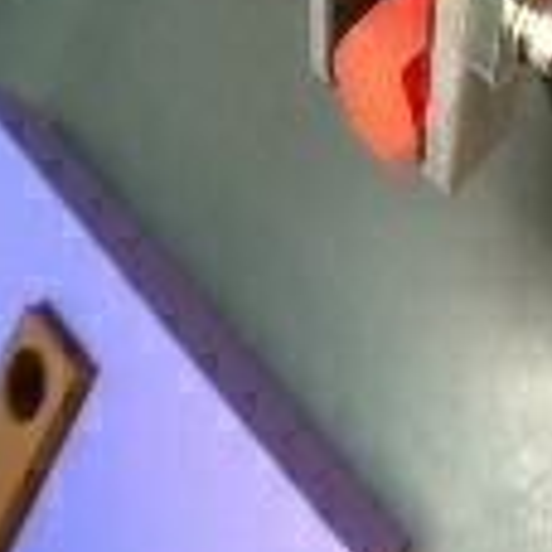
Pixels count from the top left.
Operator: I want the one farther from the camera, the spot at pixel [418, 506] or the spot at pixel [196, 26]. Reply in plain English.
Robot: Of the two, the spot at pixel [418, 506] and the spot at pixel [196, 26], the farther is the spot at pixel [196, 26].
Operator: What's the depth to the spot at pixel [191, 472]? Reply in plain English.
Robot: The depth of the spot at pixel [191, 472] is 240 millimeters.
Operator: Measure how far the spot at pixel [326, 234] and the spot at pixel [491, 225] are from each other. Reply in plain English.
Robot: The Euclidean distance from the spot at pixel [326, 234] to the spot at pixel [491, 225] measures 63 millimeters.
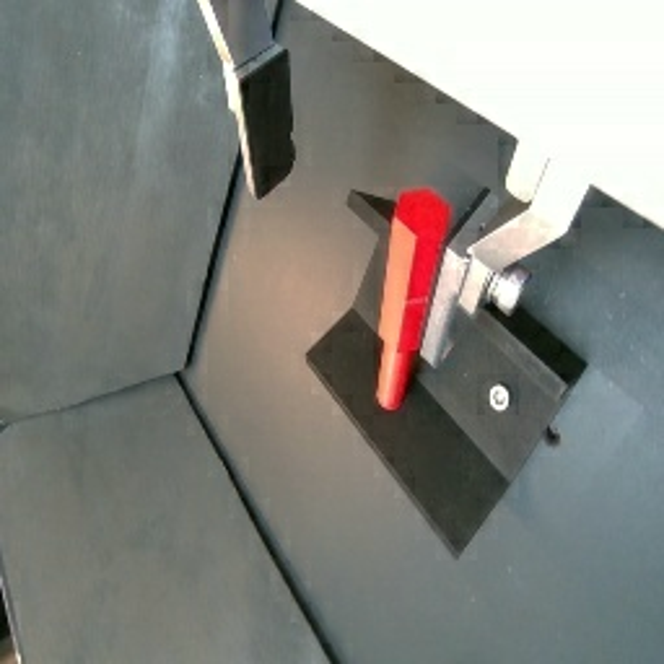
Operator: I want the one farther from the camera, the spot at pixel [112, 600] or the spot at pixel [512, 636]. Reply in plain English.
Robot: Of the two, the spot at pixel [112, 600] and the spot at pixel [512, 636], the farther is the spot at pixel [112, 600].
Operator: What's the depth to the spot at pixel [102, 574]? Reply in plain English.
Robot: The depth of the spot at pixel [102, 574] is 348 millimeters.
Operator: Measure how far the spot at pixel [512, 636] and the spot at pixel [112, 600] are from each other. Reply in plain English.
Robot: The Euclidean distance from the spot at pixel [512, 636] to the spot at pixel [112, 600] measures 308 millimeters.
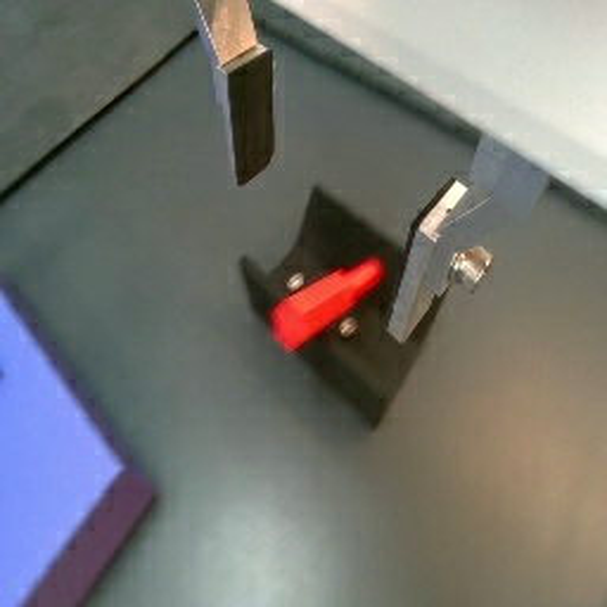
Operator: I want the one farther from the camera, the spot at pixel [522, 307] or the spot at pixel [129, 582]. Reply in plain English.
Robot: Of the two, the spot at pixel [522, 307] and the spot at pixel [129, 582], the farther is the spot at pixel [522, 307].
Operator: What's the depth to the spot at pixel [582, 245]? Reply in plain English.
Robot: The depth of the spot at pixel [582, 245] is 301 millimeters.
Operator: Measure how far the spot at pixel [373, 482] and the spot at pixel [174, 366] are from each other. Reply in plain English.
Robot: The Euclidean distance from the spot at pixel [373, 482] to the spot at pixel [174, 366] measures 160 millimeters.
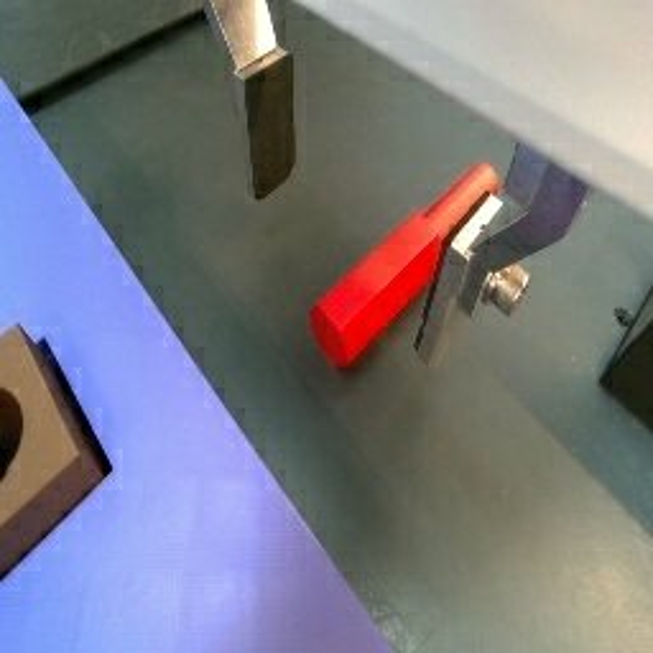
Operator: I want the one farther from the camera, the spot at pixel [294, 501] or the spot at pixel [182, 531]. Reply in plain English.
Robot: Of the two, the spot at pixel [294, 501] and the spot at pixel [182, 531], the farther is the spot at pixel [294, 501].
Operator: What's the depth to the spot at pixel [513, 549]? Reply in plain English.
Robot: The depth of the spot at pixel [513, 549] is 128 millimeters.
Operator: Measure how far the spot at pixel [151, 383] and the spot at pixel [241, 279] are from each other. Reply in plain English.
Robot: The Euclidean distance from the spot at pixel [151, 383] to the spot at pixel [241, 279] measures 86 millimeters.
